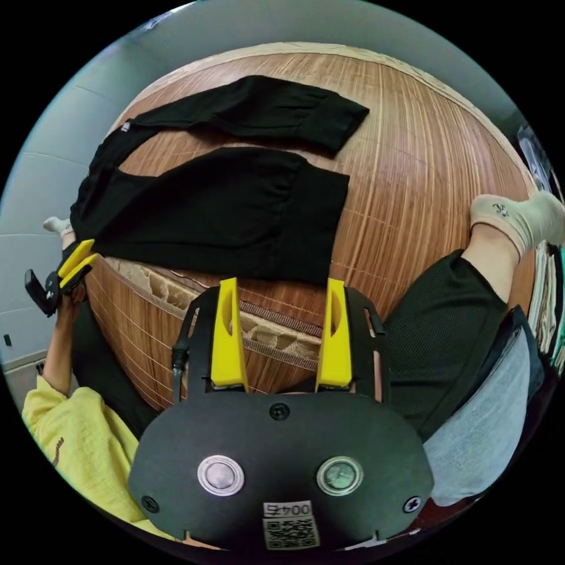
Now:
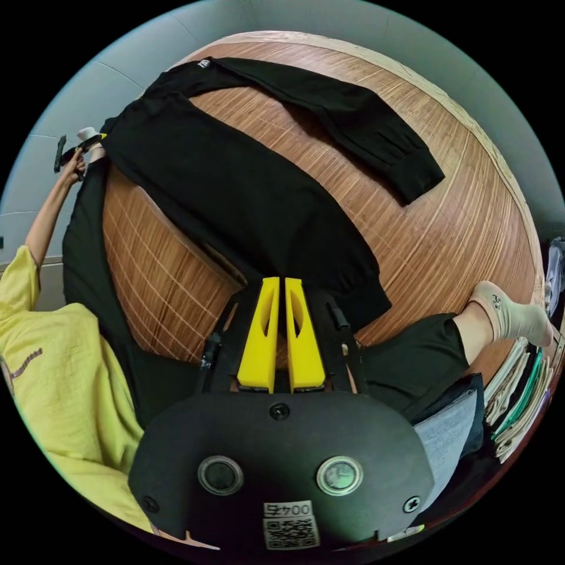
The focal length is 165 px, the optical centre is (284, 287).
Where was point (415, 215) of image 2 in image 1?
[353, 160]
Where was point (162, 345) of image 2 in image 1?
[165, 399]
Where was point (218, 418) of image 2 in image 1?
on the gripper
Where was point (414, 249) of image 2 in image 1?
[370, 196]
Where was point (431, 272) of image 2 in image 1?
[406, 213]
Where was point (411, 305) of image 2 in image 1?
[401, 263]
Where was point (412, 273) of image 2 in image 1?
[382, 225]
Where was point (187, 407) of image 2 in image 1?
on the gripper
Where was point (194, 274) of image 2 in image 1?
[159, 322]
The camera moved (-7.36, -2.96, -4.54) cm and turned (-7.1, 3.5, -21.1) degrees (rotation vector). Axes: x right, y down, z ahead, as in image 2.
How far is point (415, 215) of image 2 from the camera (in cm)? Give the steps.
In image 1: (353, 160)
Lens distortion: too large to triangulate
Depth ≈ 20.6 cm
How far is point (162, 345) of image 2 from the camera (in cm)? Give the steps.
In image 1: (165, 399)
Lens distortion: too large to triangulate
Depth ≈ 34.0 cm
